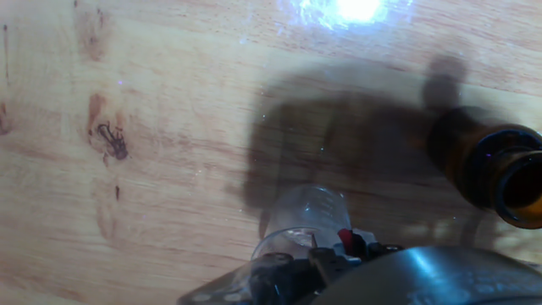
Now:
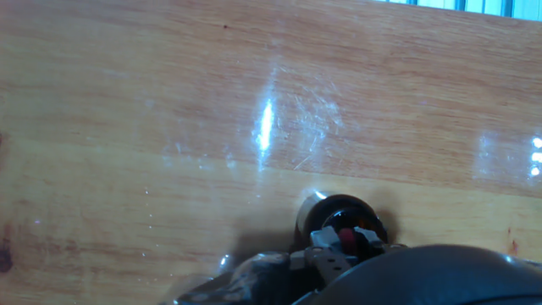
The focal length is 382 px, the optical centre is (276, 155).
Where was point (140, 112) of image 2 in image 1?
out of view
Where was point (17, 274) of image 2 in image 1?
[132, 162]
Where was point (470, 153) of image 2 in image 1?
out of view
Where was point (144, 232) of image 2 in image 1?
[257, 133]
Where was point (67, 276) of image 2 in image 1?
[181, 169]
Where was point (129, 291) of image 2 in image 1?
[241, 188]
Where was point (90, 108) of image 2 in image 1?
out of view
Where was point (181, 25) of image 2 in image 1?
out of view
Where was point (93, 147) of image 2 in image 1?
[202, 35]
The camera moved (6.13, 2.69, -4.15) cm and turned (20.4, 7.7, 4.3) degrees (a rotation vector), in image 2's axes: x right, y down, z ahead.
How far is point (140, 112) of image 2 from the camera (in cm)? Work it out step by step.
In image 1: out of view, so can't triangulate
Depth: about 34.1 cm
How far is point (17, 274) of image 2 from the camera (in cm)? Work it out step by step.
In image 1: (132, 162)
Lens distortion: small
With the camera's turn undone = (132, 162) rotated by (-20.4, -7.7, -4.3) degrees = (61, 326)
Parallax in y = 326 - 274 = 52 px
Pixels from centre = 326 - 155 = 171 px
Depth = (focal length * move down - pixels from centre * move ahead) / parallax = (382 * 2.69 - 171 * (-4.15)) / 52 = (1027.58 - (-709.65)) / 52 = 1737.23 / 52 = 33.4 cm
